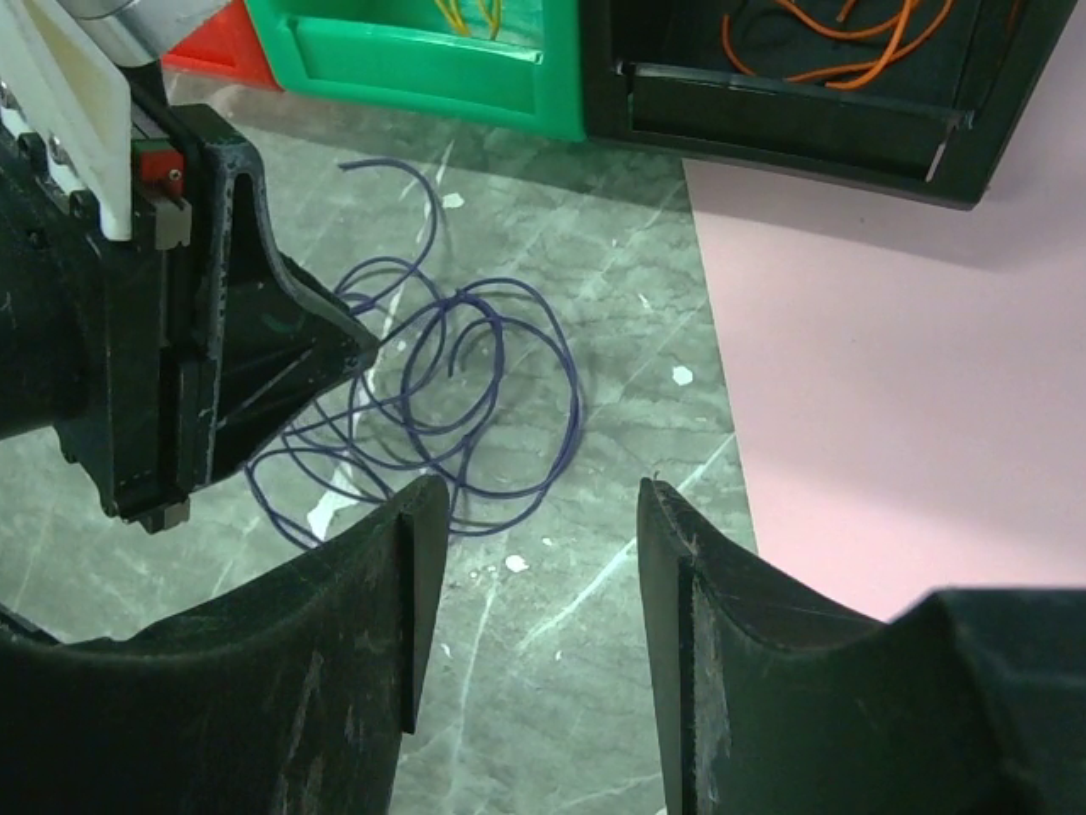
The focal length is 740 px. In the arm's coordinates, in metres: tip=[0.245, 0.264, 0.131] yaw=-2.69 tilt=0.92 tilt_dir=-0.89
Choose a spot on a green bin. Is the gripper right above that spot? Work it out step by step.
Green bin: at (374, 51)
Going straight down, the gripper lands at: (653, 461)
Offset right in the picture ≈ -0.085 m
Offset up in the picture ≈ 0.138 m
Picture right, in the arm's axes = (cos(yaw), sin(yaw)) = (cos(-2.69), sin(-2.69)) = (-0.900, -0.436)
Picture up, in the arm's axes = (-sin(yaw), cos(yaw)) = (0.436, -0.900)
Move = offset right * picture right + offset up * picture up = -0.085 * (-0.900, -0.436) + 0.138 * (0.436, -0.900) = (0.137, -0.087) m
New position = tip + move = (0.245, 0.264) + (0.137, -0.087) = (0.382, 0.177) m
Distance to move = sqrt(0.137^2 + (-0.087)^2) = 0.162 m
Lined up (within 0.02 m)? 0.162 >= 0.02, so no
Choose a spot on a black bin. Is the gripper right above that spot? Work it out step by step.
Black bin: at (903, 136)
Going straight down, the gripper lands at: (653, 461)
Offset right in the picture ≈ 0.078 m
Offset up in the picture ≈ 0.093 m
Picture right, in the arm's axes = (cos(yaw), sin(yaw)) = (cos(-2.69), sin(-2.69)) = (-0.900, -0.436)
Picture up, in the arm's axes = (-sin(yaw), cos(yaw)) = (0.436, -0.900)
Move = offset right * picture right + offset up * picture up = 0.078 * (-0.900, -0.436) + 0.093 * (0.436, -0.900) = (-0.030, -0.118) m
New position = tip + move = (0.245, 0.264) + (-0.030, -0.118) = (0.215, 0.146) m
Distance to move = sqrt((-0.030)^2 + (-0.118)^2) = 0.122 m
Lined up (within 0.02 m)? 0.122 >= 0.02, so no
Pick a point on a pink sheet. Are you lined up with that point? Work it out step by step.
Pink sheet: at (998, 360)
Going straight down, the gripper lands at: (653, 461)
Offset right in the picture ≈ 0.111 m
Offset up in the picture ≈ 0.034 m
Picture right, in the arm's axes = (cos(yaw), sin(yaw)) = (cos(-2.69), sin(-2.69)) = (-0.900, -0.436)
Picture up, in the arm's axes = (-sin(yaw), cos(yaw)) = (0.436, -0.900)
Move = offset right * picture right + offset up * picture up = 0.111 * (-0.900, -0.436) + 0.034 * (0.436, -0.900) = (-0.085, -0.079) m
New position = tip + move = (0.245, 0.264) + (-0.085, -0.079) = (0.160, 0.185) m
Distance to move = sqrt((-0.085)^2 + (-0.079)^2) = 0.116 m
Lined up (within 0.02 m)? 0.116 >= 0.02, so no
